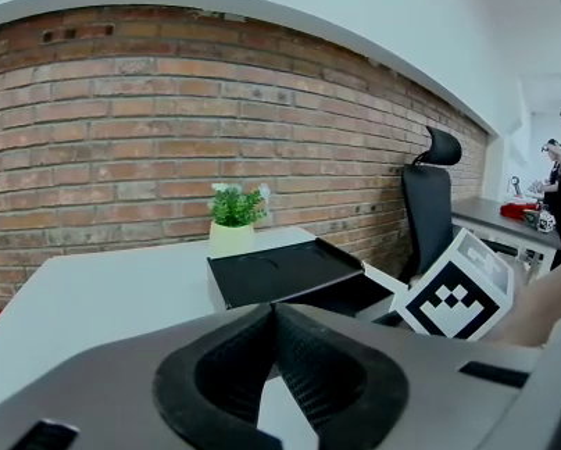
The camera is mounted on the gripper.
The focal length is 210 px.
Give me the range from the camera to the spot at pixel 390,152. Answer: 0.951 meters
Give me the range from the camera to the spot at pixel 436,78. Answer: 0.790 meters
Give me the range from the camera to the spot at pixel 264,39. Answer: 0.539 meters
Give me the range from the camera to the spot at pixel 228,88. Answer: 0.552 meters
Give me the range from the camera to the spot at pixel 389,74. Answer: 0.814 meters
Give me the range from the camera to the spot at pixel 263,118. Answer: 0.630 meters
